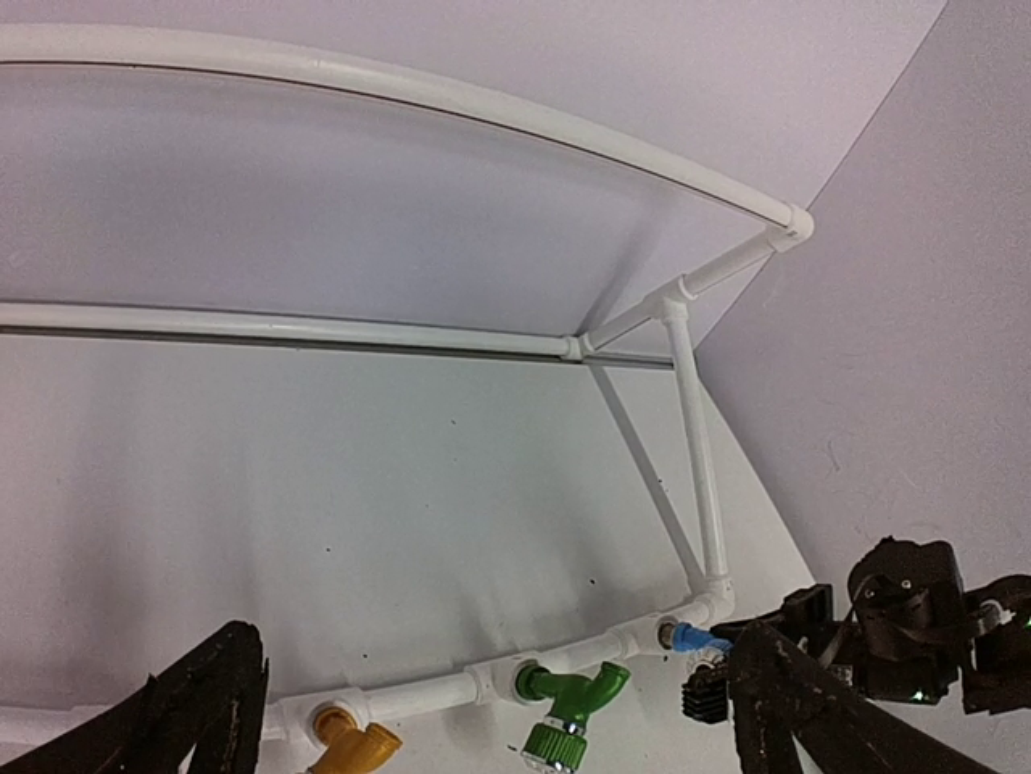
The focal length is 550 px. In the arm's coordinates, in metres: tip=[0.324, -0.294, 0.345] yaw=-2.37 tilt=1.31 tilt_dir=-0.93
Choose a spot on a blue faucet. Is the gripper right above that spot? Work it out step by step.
Blue faucet: pixel (693, 639)
Going straight down, the gripper lands at: (291, 770)
Offset right in the picture ≈ 0.290 m
Offset up in the picture ≈ 0.119 m
Picture right, in the arm's axes = (cos(yaw), sin(yaw)) = (cos(-2.37), sin(-2.37)) = (-0.717, -0.697)
Picture up, in the arm's axes = (-sin(yaw), cos(yaw)) = (0.697, -0.717)
Move = offset right * picture right + offset up * picture up = 0.290 * (-0.717, -0.697) + 0.119 * (0.697, -0.717) = (-0.125, -0.287) m
New position = tip + move = (0.324, -0.294) + (-0.125, -0.287) = (0.199, -0.581) m
Distance to move = sqrt((-0.125)^2 + (-0.287)^2) = 0.313 m
Lined up (within 0.02 m)? 0.313 >= 0.02, so no
